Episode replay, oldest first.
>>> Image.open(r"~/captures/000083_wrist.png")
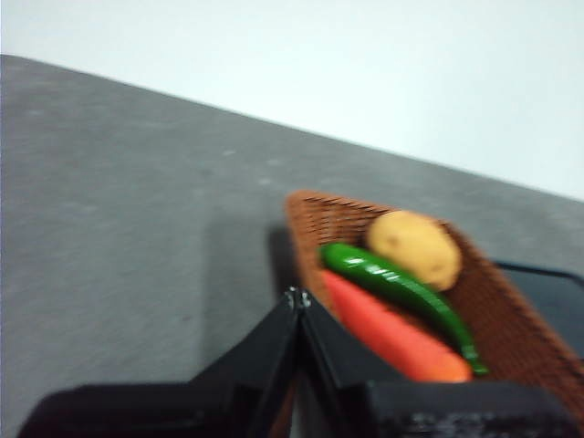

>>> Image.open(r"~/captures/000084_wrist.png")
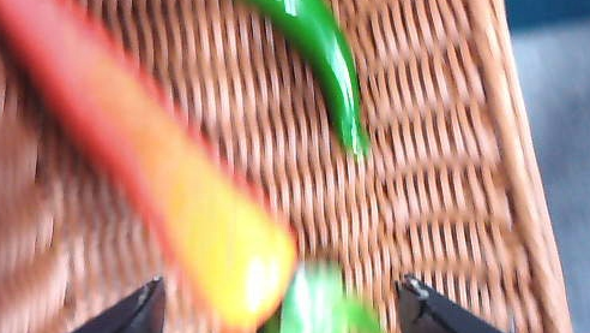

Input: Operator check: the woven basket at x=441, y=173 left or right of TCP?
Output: Right.
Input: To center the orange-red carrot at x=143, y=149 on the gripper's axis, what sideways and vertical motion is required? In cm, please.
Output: Left by 4.5 centimetres and up by 2.1 centimetres.
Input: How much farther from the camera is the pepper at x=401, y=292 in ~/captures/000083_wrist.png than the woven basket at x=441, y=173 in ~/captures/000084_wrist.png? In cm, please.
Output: 14.2 centimetres.
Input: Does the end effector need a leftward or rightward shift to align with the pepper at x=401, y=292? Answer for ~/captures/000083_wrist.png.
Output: Right.
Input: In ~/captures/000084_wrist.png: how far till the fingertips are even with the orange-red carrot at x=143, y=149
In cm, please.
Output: Approx. 5.3 centimetres.
